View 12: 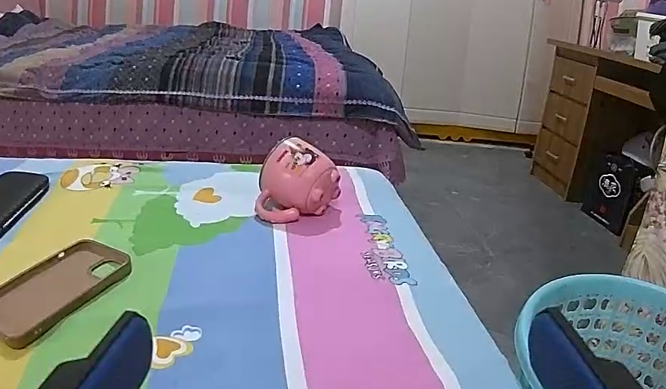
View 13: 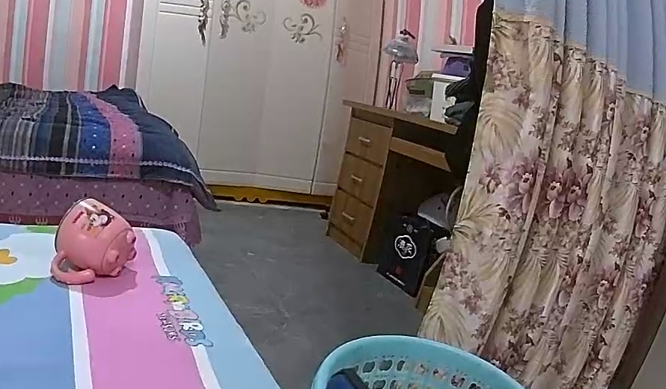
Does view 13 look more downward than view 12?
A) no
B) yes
A
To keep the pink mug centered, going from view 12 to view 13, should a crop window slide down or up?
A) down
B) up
A
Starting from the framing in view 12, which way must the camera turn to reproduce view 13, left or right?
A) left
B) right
B
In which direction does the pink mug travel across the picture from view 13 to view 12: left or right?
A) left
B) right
B
